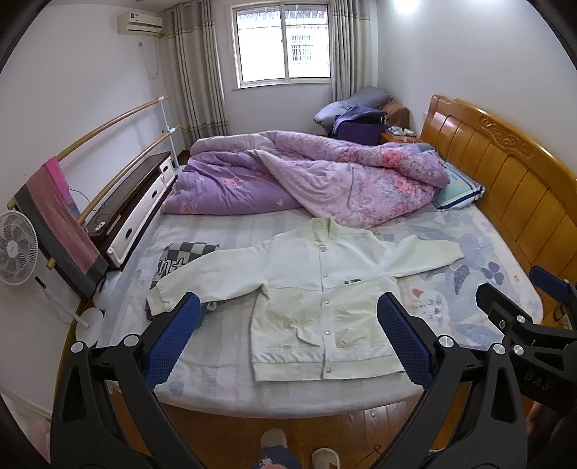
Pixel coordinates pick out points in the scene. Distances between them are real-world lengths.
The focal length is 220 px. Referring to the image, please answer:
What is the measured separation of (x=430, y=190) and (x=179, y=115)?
3539mm

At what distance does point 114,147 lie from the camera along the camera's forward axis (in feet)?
5.533

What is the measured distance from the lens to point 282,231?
103.8cm

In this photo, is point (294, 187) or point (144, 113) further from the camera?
point (144, 113)

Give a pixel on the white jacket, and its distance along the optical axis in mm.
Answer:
[317,289], 779 mm

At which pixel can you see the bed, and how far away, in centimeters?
(224, 364), 58.4 centimeters

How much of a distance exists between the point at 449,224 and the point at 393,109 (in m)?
1.860

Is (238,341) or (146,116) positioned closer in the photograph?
(238,341)

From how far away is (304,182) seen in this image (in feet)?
3.637

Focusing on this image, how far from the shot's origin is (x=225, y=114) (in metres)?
2.955

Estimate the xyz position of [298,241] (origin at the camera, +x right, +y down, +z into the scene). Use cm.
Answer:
(3.5, 4.3, 97.3)

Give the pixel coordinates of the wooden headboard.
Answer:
[505,170]

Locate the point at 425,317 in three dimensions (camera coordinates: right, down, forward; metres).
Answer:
(0.493, 0.311, 0.649)

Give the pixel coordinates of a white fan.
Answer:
(16, 249)

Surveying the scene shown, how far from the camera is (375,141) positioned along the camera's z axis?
2216 mm

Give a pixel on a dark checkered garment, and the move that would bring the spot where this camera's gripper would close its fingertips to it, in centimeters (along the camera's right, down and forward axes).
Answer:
(180, 260), offset (-42.7, 7.6, 65.6)

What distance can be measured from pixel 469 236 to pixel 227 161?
155.8 cm

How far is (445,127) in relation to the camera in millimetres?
1339

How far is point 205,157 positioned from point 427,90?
223.0 cm

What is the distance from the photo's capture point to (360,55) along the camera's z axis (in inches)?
92.51

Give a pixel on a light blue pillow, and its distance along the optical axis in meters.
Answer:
(458, 191), 1.080 meters

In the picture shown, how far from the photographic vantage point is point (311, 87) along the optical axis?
2802mm

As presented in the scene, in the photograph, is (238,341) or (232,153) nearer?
(238,341)
